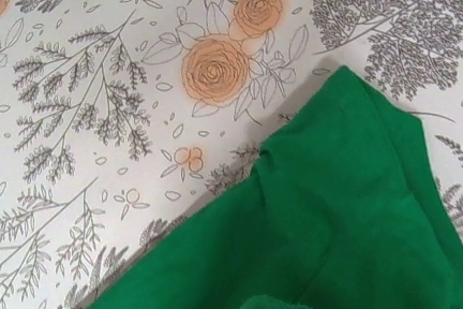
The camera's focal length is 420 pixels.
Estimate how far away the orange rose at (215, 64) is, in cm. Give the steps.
Actual span ≈ 4.0 cm
Edge pixels: (215, 34), (215, 104)
Span in the image = 104 - 34 = 70 px
Depth = focal length × actual span / span in the image = 420 × 4.0 / 70 = 24.0 cm
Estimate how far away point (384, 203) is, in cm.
19.5
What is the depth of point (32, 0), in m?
0.261
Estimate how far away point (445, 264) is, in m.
0.190
